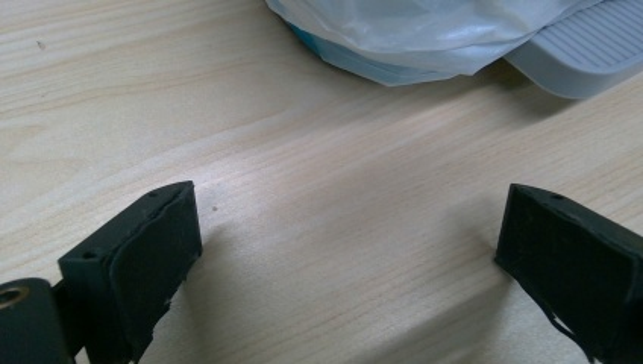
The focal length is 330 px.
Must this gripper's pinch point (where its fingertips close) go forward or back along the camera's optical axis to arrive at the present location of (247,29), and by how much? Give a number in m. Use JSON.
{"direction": "forward", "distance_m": 0.033}

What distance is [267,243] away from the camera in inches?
4.16

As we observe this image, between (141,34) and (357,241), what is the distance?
12.8 cm

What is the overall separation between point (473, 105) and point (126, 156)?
0.134m

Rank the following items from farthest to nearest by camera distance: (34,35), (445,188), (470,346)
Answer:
(34,35) → (445,188) → (470,346)

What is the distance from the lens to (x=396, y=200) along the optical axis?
0.114 metres

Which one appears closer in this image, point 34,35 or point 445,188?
point 445,188

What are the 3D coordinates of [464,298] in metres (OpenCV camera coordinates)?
(0.044, 0.035, 0.100)

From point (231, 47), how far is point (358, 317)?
119 millimetres

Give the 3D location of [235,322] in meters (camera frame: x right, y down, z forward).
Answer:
(-0.025, 0.041, 0.095)

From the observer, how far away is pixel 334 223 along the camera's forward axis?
0.109 meters

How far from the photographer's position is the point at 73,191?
0.110m

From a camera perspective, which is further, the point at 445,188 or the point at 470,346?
the point at 445,188

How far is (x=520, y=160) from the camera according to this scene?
0.398 feet

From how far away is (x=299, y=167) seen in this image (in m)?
0.118

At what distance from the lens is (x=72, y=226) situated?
10.4 centimetres

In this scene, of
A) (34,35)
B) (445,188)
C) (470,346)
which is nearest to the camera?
(470,346)

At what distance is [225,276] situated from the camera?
101 mm

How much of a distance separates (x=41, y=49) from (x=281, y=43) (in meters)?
0.100

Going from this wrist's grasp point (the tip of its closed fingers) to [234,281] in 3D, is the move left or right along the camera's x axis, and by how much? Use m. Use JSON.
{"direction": "left", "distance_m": 0.036}

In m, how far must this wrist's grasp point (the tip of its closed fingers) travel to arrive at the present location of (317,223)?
0.013

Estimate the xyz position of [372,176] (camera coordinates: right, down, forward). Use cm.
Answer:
(1.8, -0.2, 11.7)

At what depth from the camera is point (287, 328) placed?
0.312 ft

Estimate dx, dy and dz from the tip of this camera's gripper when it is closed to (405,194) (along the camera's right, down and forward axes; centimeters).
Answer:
(2.0, -0.3, 0.1)

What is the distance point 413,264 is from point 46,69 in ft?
0.527

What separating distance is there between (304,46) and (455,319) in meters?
0.120
